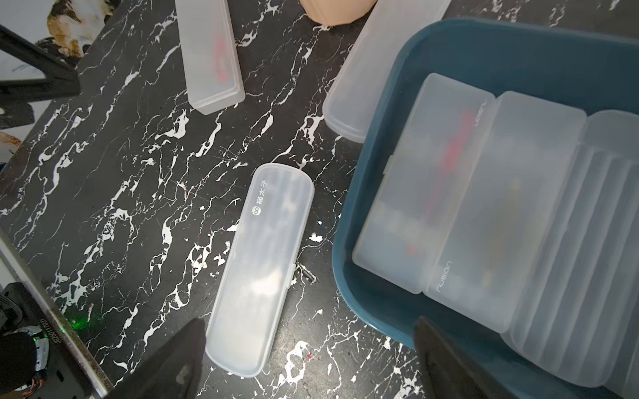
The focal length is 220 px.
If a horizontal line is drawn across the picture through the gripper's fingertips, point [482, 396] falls below it.
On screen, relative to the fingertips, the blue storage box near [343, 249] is higher.
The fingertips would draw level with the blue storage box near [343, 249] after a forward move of 3.2 inches.
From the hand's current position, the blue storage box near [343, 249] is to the right.
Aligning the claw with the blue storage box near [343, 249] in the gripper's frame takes 1.0 inches right and 0.9 inches down.
